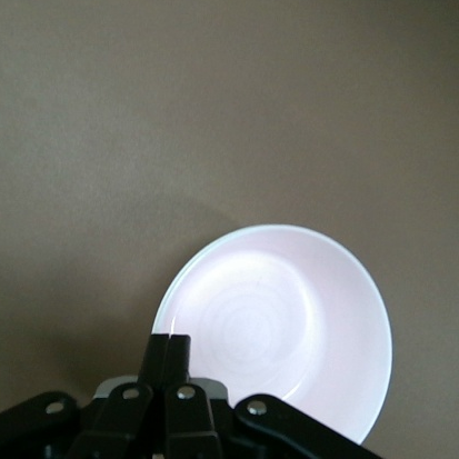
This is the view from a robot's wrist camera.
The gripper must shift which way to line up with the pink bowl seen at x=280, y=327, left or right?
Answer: right
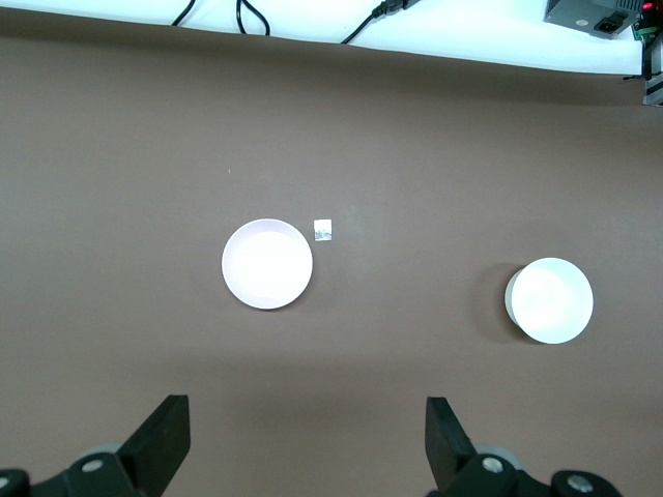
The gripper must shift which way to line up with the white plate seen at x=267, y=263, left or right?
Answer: left
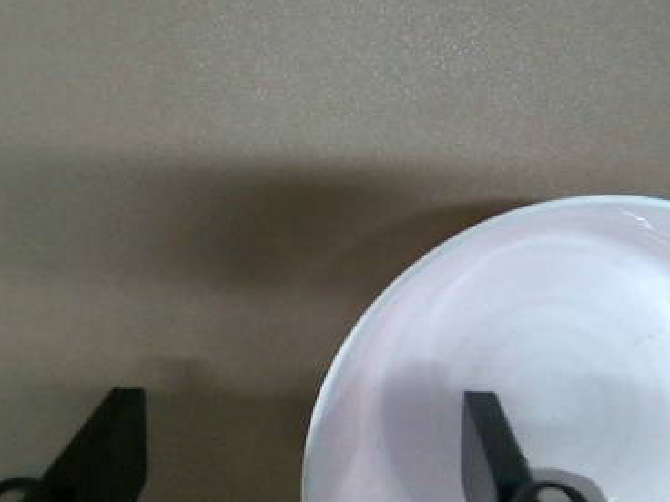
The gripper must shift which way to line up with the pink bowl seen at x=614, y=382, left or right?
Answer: right
